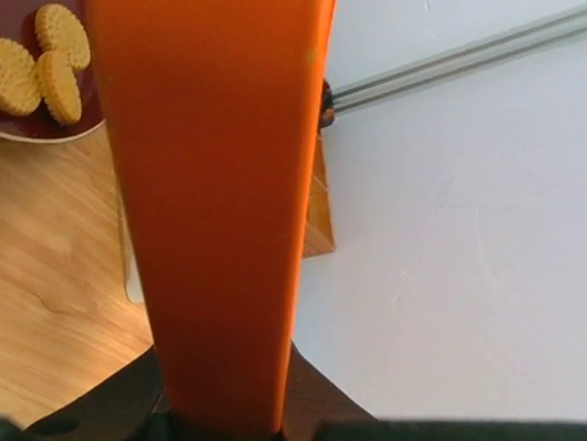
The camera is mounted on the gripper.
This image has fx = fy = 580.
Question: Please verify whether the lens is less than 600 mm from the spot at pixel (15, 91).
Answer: Yes.

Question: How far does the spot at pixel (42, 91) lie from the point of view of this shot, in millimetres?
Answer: Approx. 367 mm.

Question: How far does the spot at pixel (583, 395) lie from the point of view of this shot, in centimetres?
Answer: Approx. 60.1 cm.

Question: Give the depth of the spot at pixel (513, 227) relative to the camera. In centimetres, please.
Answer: Approx. 71.2 cm.

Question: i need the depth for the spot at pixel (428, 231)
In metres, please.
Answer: Approx. 0.753 m.

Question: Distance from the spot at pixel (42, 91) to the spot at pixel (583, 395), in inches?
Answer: Approx. 22.8 in.

